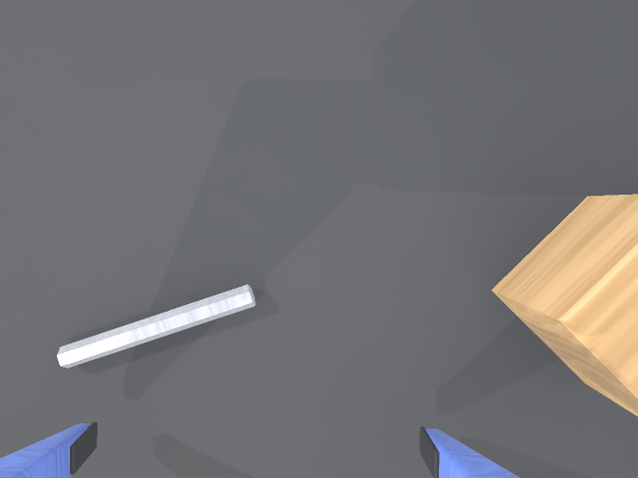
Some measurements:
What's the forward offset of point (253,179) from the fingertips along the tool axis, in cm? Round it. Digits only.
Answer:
1
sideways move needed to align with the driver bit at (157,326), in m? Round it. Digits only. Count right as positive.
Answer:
-0.03
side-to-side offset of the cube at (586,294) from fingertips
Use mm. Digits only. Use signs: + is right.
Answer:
78
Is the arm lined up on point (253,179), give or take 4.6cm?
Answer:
No
